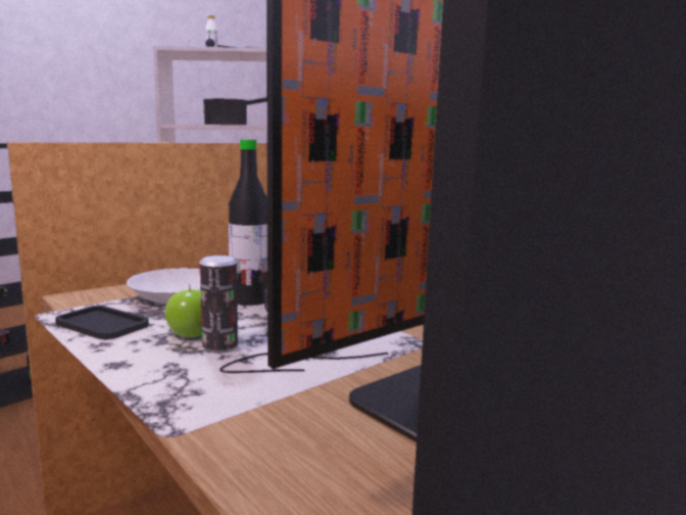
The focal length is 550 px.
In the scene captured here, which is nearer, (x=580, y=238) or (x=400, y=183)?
(x=580, y=238)

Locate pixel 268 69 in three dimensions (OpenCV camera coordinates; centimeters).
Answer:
(-5.6, -14.3, 41.5)

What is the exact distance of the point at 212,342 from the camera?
2.541 feet

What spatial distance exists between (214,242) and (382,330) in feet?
3.11

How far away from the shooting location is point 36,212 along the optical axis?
1.13m

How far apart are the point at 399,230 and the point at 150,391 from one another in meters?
0.37

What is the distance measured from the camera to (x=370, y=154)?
1.623 ft

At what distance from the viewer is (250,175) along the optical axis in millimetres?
977

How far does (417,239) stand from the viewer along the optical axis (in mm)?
559

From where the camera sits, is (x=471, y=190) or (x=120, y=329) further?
(x=120, y=329)

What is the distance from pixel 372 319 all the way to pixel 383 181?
13.3 centimetres

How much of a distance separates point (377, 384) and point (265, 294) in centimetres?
35.7

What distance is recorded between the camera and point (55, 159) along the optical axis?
1135 mm

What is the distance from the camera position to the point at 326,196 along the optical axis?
1.538 ft

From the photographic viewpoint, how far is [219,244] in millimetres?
1424

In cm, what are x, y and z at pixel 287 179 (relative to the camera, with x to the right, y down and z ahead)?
(-4.5, -6.3, 43.8)
